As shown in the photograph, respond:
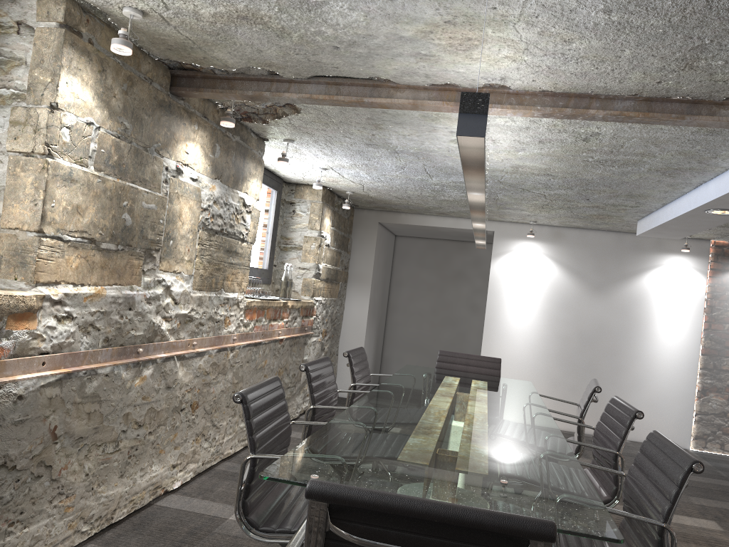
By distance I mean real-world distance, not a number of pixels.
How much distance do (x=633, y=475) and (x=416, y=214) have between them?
5044 millimetres

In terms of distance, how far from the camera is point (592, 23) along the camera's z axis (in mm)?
2019

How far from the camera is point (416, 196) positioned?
5.86 m

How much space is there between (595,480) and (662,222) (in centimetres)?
268

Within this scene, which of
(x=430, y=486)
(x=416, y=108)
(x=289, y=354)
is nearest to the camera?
(x=430, y=486)

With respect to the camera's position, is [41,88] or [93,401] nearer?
[41,88]

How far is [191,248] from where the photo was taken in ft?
11.1

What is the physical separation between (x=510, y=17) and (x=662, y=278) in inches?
208

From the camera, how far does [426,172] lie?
4.72 m

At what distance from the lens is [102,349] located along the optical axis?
2.63 meters

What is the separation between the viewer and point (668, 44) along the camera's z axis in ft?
6.93

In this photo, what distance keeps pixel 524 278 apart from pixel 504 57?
467 centimetres

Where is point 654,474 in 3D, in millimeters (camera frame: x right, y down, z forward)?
(940, 652, 2046)

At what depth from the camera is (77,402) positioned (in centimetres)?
256

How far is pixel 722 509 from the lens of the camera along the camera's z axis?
172 inches

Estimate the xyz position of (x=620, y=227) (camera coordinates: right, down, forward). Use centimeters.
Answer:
(257, -46, 634)

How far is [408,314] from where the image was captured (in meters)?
8.40

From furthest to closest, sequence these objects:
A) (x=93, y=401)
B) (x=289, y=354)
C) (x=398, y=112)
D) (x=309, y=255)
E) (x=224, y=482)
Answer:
(x=309, y=255) > (x=289, y=354) > (x=224, y=482) > (x=398, y=112) > (x=93, y=401)

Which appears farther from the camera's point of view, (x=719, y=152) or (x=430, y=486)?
(x=719, y=152)

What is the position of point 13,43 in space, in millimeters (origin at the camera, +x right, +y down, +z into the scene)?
(-1276, -836, 2298)

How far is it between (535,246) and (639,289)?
1.14 m

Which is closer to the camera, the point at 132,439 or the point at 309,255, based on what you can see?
the point at 132,439

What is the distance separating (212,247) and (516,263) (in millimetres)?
4075
